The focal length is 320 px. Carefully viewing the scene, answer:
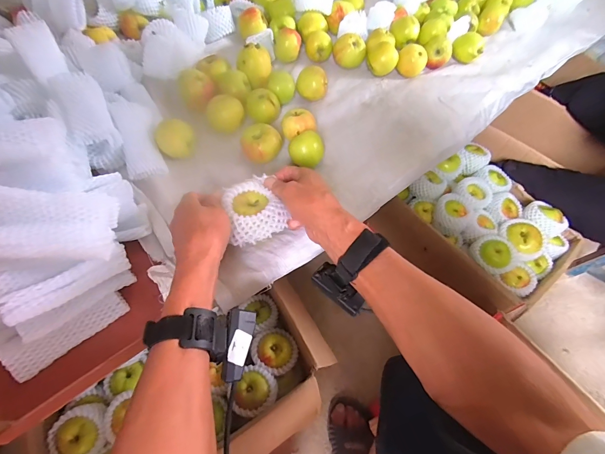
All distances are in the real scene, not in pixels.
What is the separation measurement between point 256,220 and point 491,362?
11.34 inches

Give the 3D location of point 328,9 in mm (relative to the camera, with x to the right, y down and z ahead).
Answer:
(58, -481, 718)

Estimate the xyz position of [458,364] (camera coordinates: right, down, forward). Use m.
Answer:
(0.140, 0.122, 0.290)

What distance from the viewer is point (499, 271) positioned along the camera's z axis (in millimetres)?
656

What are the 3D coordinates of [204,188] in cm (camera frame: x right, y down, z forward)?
(-15.4, -6.0, 51.2)

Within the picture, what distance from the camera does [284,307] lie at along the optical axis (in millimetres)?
594

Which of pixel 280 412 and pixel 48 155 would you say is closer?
pixel 48 155

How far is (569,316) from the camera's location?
866 millimetres

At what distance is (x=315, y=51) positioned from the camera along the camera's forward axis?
685 mm

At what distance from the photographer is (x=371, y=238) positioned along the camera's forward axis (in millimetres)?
352

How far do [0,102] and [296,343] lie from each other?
22.59 inches

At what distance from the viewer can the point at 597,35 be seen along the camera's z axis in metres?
0.823

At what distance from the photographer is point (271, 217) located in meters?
0.420

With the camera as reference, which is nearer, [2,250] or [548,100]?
[2,250]

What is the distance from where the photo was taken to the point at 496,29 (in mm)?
797

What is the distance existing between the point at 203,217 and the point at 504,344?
0.319 m

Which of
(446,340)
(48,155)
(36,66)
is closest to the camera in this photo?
(446,340)

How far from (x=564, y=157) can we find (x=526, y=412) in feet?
3.431

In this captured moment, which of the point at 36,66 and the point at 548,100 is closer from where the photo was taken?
the point at 36,66

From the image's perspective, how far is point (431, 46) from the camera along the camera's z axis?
27.40 inches

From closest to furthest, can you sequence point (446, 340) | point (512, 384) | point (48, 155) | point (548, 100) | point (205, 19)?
point (512, 384), point (446, 340), point (48, 155), point (205, 19), point (548, 100)

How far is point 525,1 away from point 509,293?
742 millimetres

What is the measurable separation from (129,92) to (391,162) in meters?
0.470
